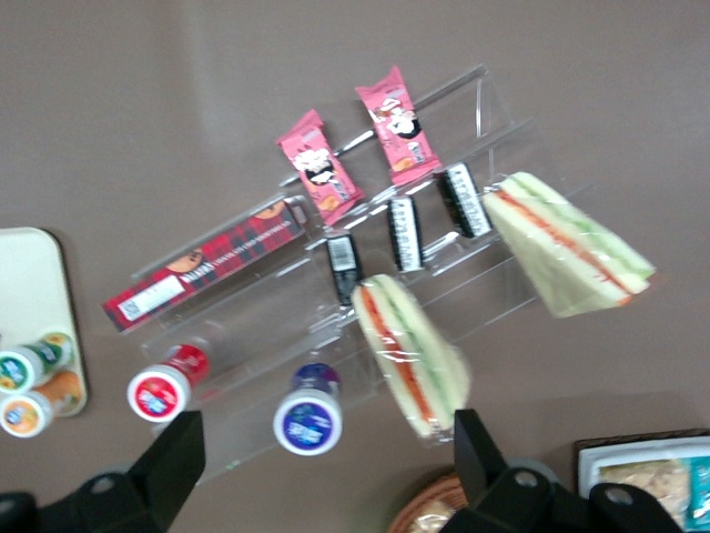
Input: Is the surface at (280, 343) in excess of 40in from the lens? Format: JSON
Output: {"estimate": false}
Input: Say whether the surface at (244, 510) sits closer to the lens than the surface at (19, 109) does. Format: JSON
Output: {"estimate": false}
Input: Does the surface at (672, 420) appear deeper in the image than the surface at (621, 49)? Format: JSON
Output: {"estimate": true}
Input: If I drew a straight line from the surface at (624, 141) to the surface at (244, 510), how long would it be? In inches, please. Format: JSON
Output: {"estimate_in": 29.0}
Input: What is the distance between the camera and the surface at (367, 19)? In inches, please. Format: JSON
Output: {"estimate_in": 20.6}
Input: How far off is the surface at (624, 141) from whoever took this picture? In inches, please. Format: JSON
Output: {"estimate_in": 21.5}
Input: For the log: distance between the surface at (280, 343) and the surface at (19, 109)? In inches, please. Format: JSON
Output: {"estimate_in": 17.6}
